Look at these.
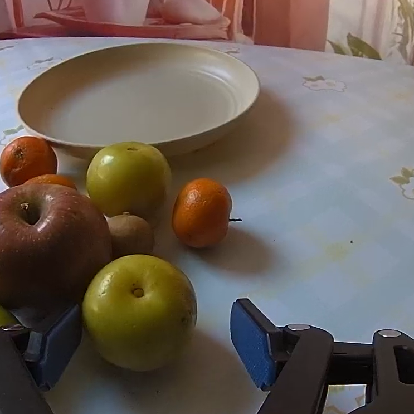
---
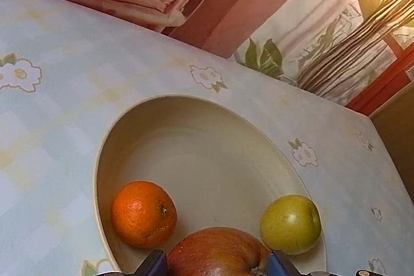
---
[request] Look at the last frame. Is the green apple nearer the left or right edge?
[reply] right
